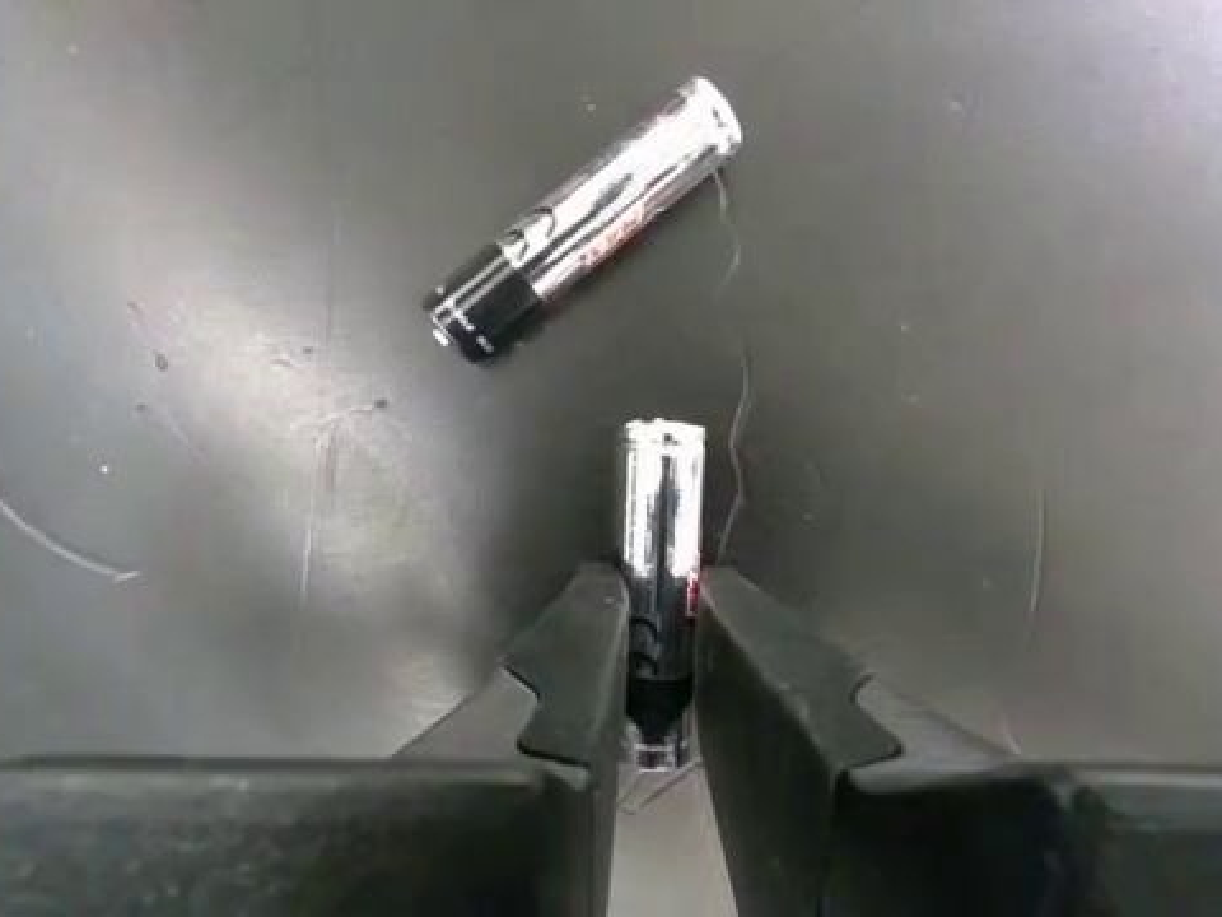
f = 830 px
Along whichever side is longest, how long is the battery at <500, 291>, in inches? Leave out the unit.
1.6
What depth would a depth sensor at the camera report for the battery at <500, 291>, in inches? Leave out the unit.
3.4
